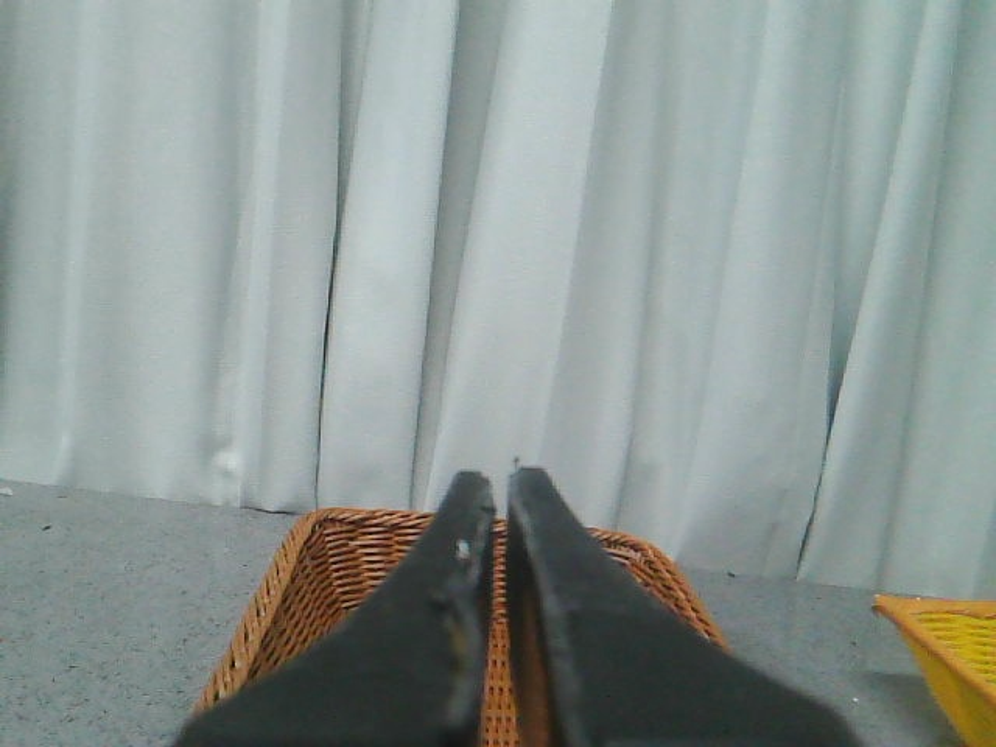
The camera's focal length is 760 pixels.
what sideways move puts the gripper in line with the brown wicker basket seen at (x=336, y=553) (mm)? left 101
I need the approach-axis distance from the fingertips to the brown wicker basket seen at (x=336, y=553). (in mm) Number only. 327
